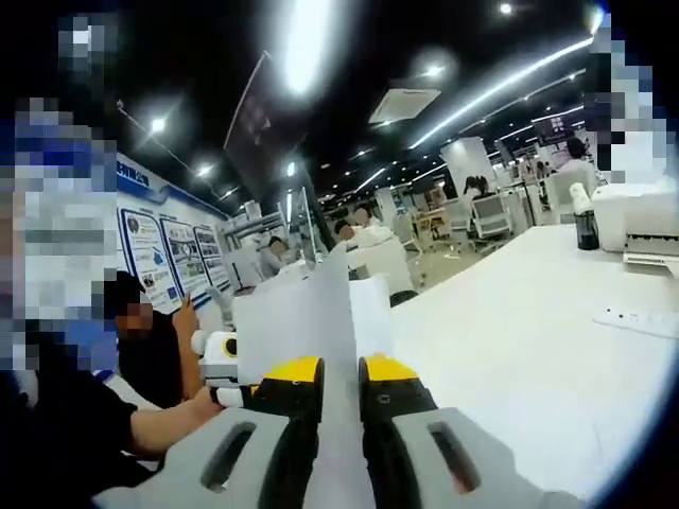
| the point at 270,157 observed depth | 0.7 meters |
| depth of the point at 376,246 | 1.9 meters |
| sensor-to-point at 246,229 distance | 4.7 meters |
